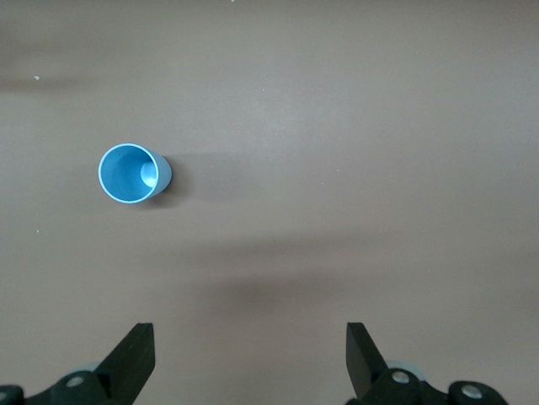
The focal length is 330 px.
How does the arm need to move the fingertips, in the gripper frame, to reach the cup? Use a full sentence.
=> The hand-frame displacement from the fingertips to the cup is 20.5 cm to the left, 8.3 cm up and 35.8 cm forward.
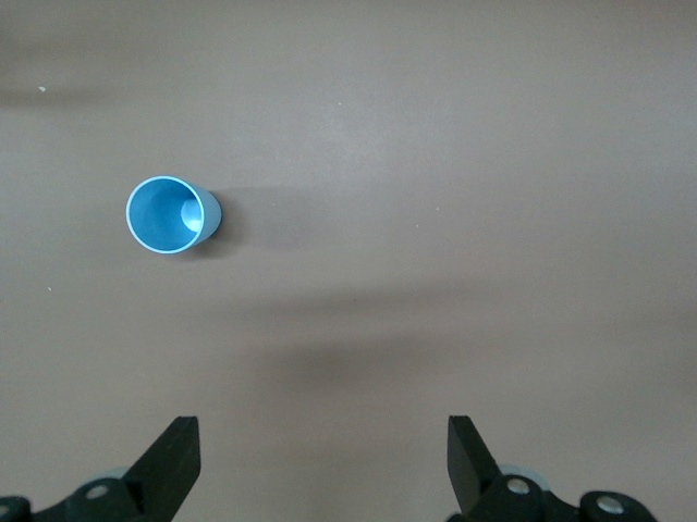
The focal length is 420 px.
How does the arm need to move the fingertips, in the gripper frame, to reach the cup? Use a full sentence.
=> The hand-frame displacement from the fingertips to the cup is 20.7 cm to the left, 9.3 cm up and 35.4 cm forward.
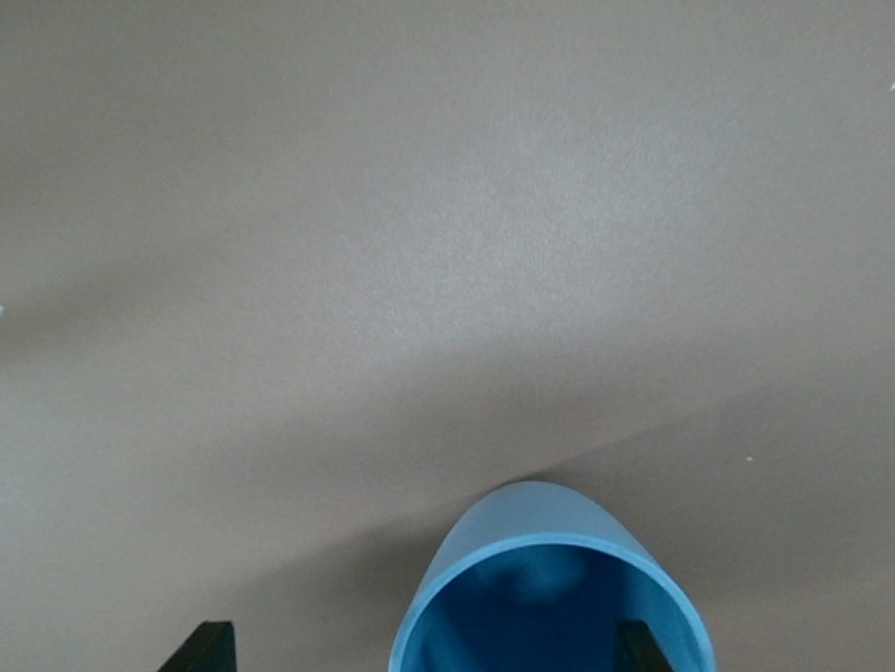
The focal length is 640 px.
How does the arm need to move the fingertips, in the gripper frame, to reach the cup? Use a full sentence.
=> The hand-frame displacement from the fingertips to the cup is 2.2 cm to the right, 4.1 cm down and 6.0 cm forward.
